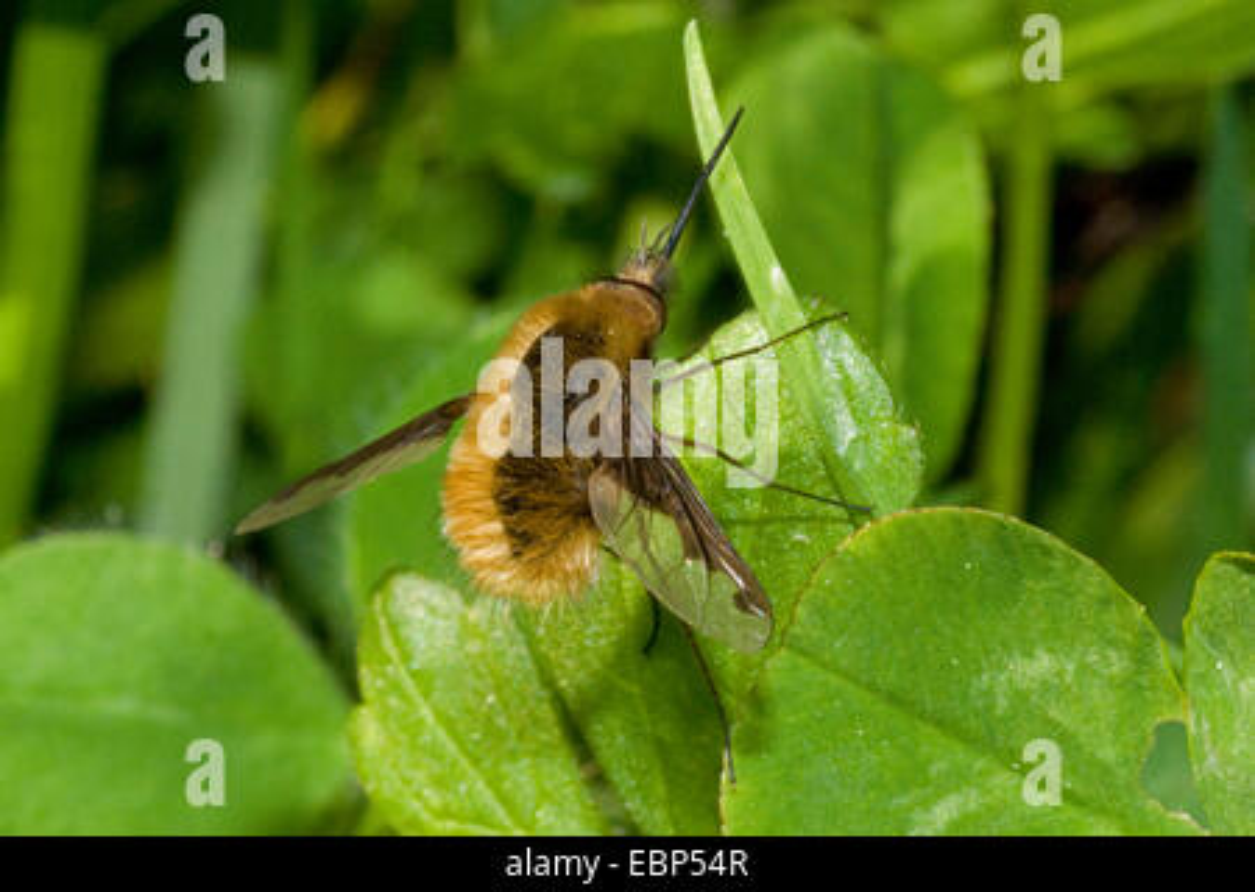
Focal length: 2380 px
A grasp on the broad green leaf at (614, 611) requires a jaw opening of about 0.013 m.
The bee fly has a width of 0.016 m.
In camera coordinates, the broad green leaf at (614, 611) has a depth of 0.070 m.
